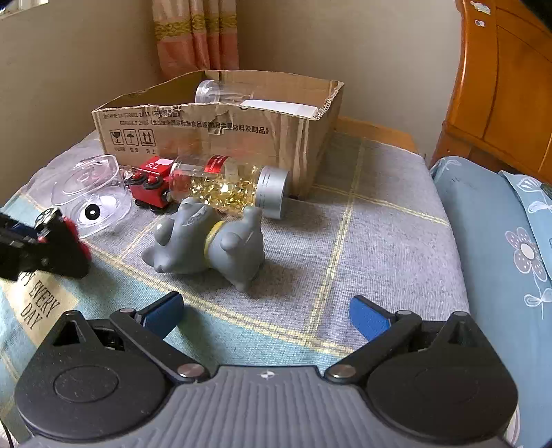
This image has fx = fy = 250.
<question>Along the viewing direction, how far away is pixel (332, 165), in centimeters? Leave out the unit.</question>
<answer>27.5</answer>
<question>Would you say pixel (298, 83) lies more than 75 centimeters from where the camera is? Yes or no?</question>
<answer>No</answer>
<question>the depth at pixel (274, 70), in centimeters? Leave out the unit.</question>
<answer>82.0</answer>
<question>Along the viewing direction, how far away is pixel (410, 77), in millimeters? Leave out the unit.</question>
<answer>635</answer>
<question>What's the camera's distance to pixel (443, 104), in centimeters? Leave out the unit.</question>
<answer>63.3</answer>
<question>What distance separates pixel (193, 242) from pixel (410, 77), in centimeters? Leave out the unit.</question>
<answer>89.1</answer>
